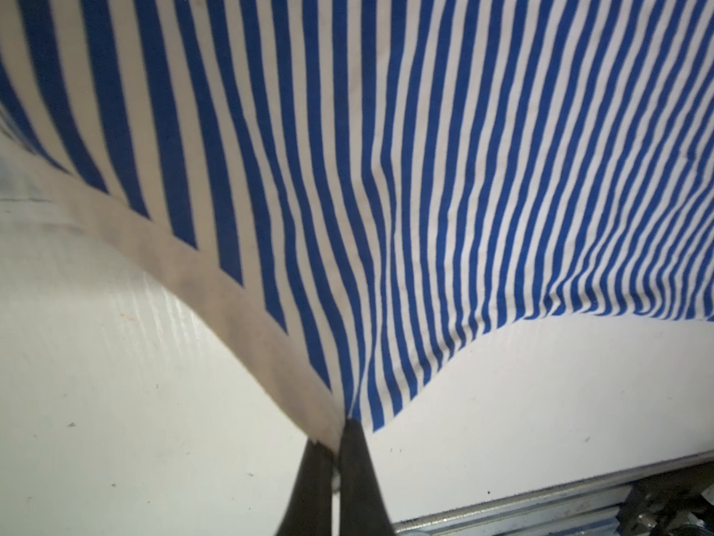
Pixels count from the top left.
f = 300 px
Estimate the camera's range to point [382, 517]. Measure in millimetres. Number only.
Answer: 60
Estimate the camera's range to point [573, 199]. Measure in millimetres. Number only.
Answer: 145
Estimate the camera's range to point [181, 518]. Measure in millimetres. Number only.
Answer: 173
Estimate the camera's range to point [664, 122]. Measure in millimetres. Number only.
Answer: 141
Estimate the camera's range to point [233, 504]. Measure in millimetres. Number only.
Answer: 178
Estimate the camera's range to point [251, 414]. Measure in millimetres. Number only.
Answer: 154
